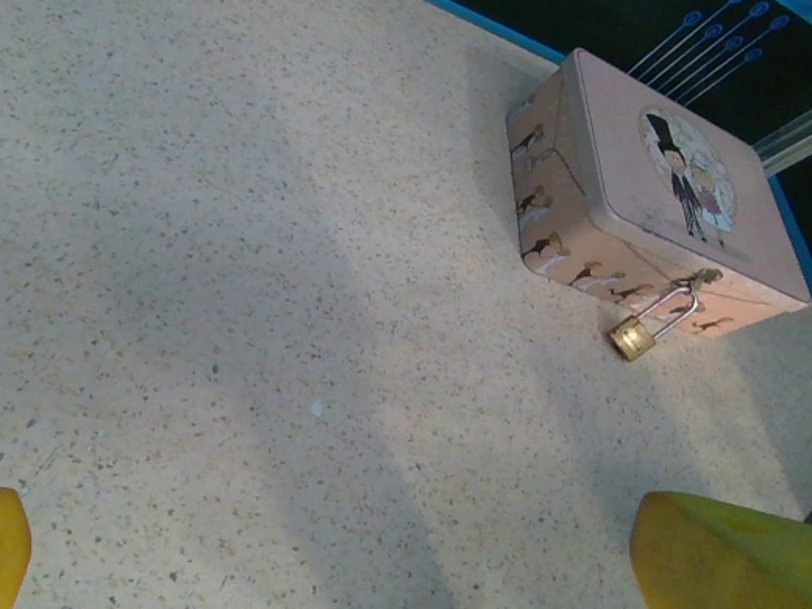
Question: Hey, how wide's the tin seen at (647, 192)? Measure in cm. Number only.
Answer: 28

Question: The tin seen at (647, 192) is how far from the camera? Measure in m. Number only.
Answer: 0.45

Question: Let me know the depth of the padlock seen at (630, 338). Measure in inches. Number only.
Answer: 19

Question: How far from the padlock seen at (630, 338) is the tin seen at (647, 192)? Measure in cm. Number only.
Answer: 12

